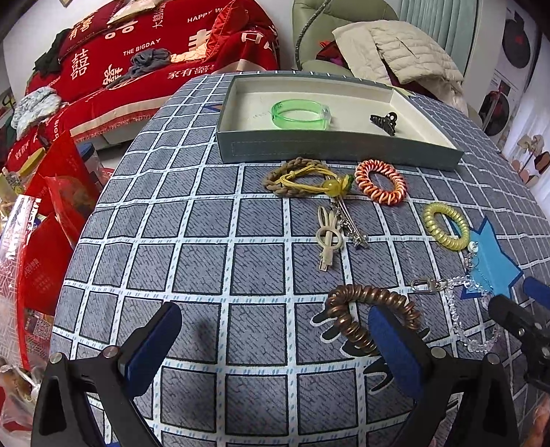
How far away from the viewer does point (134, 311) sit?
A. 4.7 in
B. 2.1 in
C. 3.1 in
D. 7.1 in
A
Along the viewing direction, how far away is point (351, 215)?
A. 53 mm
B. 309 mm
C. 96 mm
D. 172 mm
D
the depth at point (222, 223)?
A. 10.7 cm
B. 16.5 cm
B
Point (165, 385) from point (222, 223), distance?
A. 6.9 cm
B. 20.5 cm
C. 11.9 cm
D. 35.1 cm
C
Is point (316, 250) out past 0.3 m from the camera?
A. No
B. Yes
A
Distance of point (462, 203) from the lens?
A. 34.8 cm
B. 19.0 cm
B
